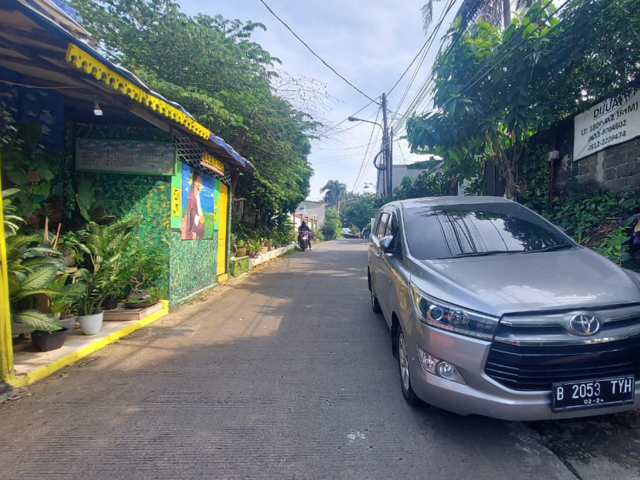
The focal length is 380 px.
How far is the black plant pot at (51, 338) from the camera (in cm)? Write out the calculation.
Edge pixels: (31, 339), (67, 335)
Real size ~ 36.5 cm
Apparent size = sqrt((67 - 31)**2 + (339 - 335)**2) = 36 px
Distance from the camera = focal length * real size / apparent size = 380 * 36.5 / 36 = 385.3 cm
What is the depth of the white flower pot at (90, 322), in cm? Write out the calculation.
Edge pixels: (77, 319), (103, 319)
Real size ~ 30.2 cm
Apparent size = 103 - 77 = 26 px
Distance from the camera = focal length * real size / apparent size = 380 * 30.2 / 26 = 441.4 cm
